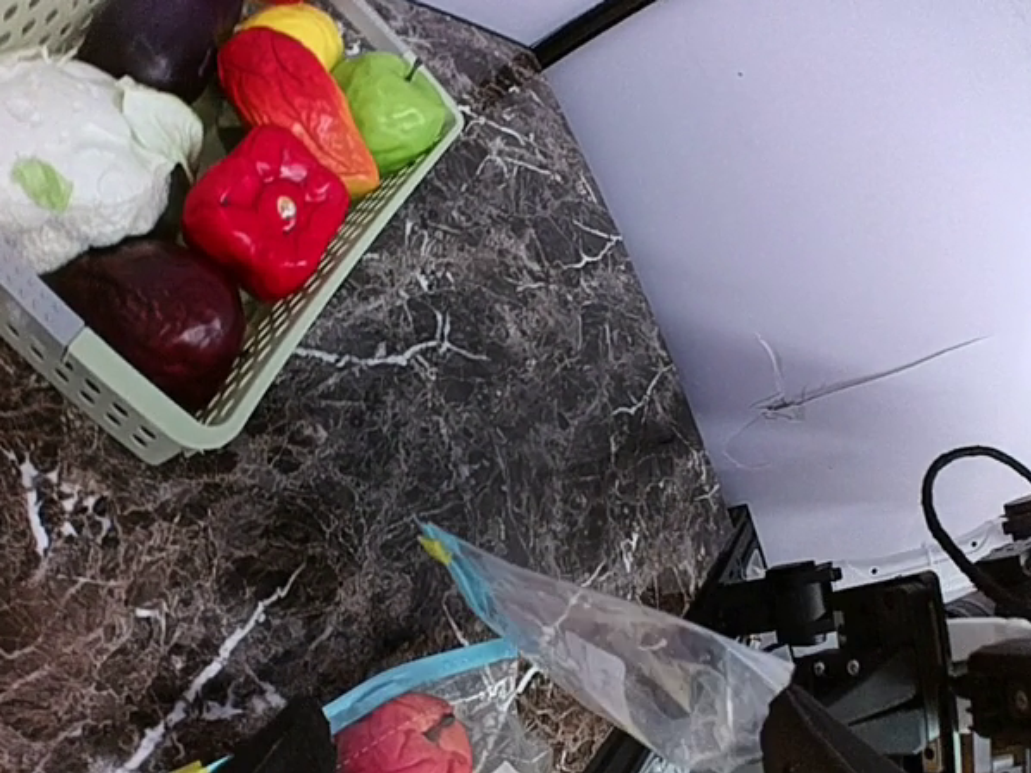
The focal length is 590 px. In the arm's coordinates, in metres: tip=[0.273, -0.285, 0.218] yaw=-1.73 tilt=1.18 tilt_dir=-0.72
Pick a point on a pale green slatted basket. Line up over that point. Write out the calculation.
Pale green slatted basket: at (40, 326)
Spot straight below the gripper: (178, 682)
Error right in the image ≈ -0.097 m
Error up in the image ≈ 0.095 m
Image right, in the arm's axes = (cos(yaw), sin(yaw)) = (cos(-1.73), sin(-1.73)) = (-0.159, -0.987)
Image up, in the arm's axes = (-sin(yaw), cos(yaw)) = (0.987, -0.159)
Move = error right × image right + error up × image up = -0.097 × (-0.159, -0.987) + 0.095 × (0.987, -0.159) = (0.109, 0.081) m
Target = tip + move = (0.273, -0.285) + (0.109, 0.081) = (0.382, -0.204) m
Distance to move = √(0.109² + 0.081²) = 0.136 m
Lined up before moving (within 0.02 m)? 0.136 ≥ 0.02, so no
